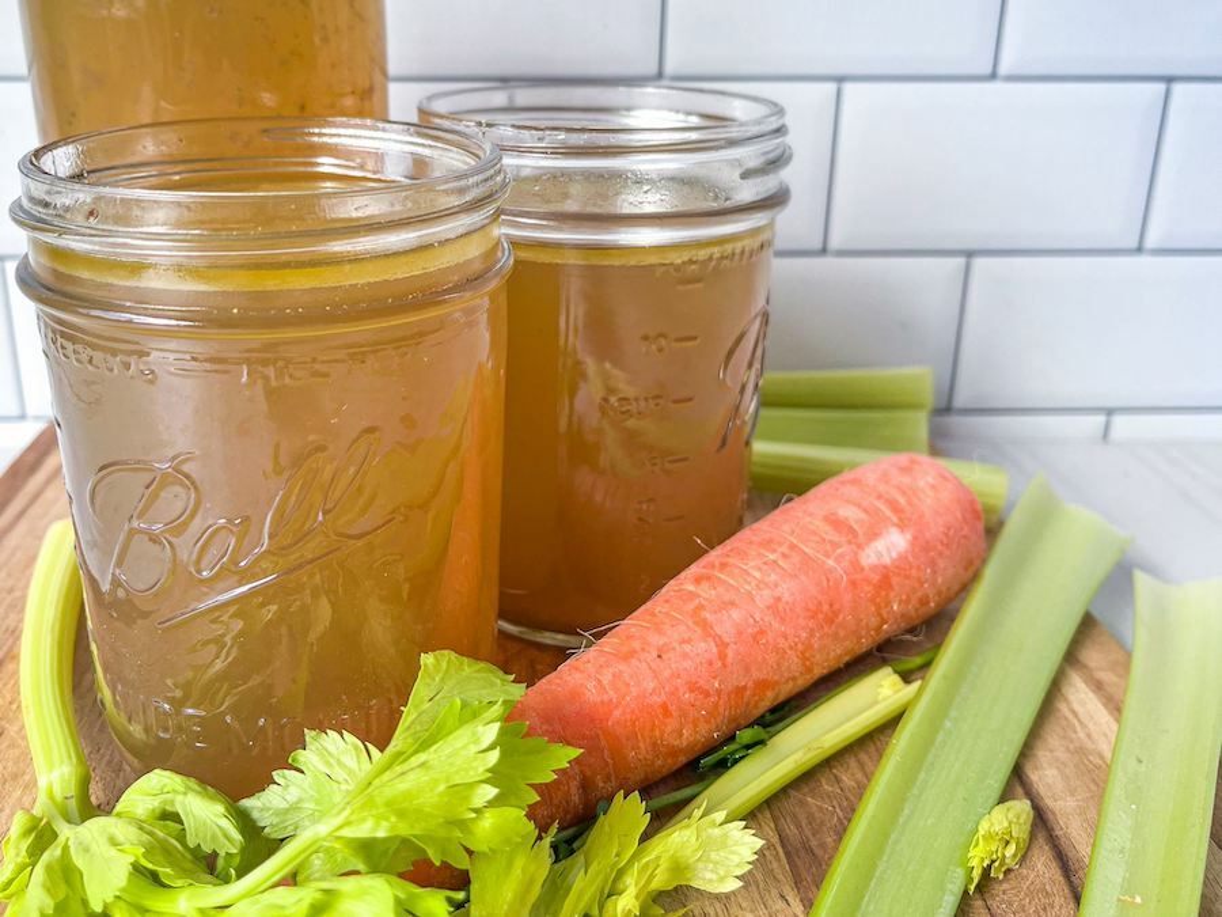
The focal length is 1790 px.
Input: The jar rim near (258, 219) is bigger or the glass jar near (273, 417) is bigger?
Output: the glass jar
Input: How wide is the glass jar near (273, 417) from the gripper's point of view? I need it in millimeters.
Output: 80 mm
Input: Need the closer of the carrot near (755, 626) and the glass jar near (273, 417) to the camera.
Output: the glass jar
